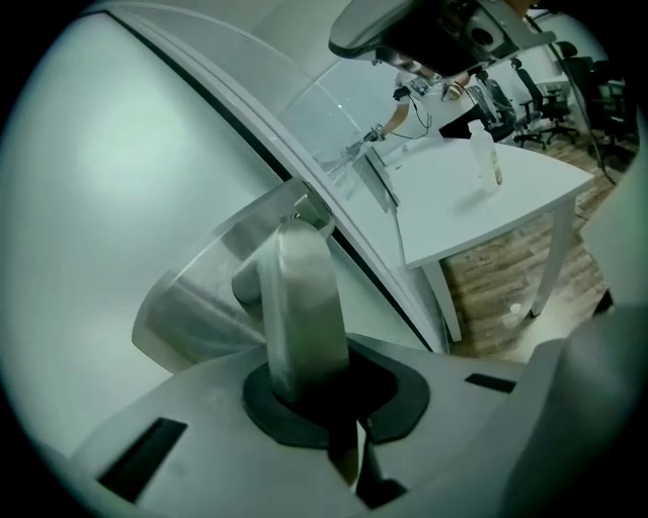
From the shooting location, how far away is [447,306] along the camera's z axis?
48.3 centimetres

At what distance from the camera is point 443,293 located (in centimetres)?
45.0

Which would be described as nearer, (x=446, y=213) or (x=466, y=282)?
(x=446, y=213)

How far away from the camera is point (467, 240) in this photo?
0.285 metres

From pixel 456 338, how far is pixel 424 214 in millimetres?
692

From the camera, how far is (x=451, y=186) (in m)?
0.452

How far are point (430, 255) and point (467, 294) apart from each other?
80.1cm

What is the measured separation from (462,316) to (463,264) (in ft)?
1.378

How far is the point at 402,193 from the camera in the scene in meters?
0.687

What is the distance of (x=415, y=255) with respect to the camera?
382 millimetres

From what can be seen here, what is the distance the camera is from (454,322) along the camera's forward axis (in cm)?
53.5

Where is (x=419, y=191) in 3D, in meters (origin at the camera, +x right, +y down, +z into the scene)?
(0.414, -0.295, 0.586)

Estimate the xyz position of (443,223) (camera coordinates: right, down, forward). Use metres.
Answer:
(0.341, -0.102, 0.374)

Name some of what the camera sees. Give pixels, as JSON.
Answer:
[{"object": "lever", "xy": [300, 294]}]

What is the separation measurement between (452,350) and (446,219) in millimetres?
733

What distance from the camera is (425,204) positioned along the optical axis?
19.48 inches
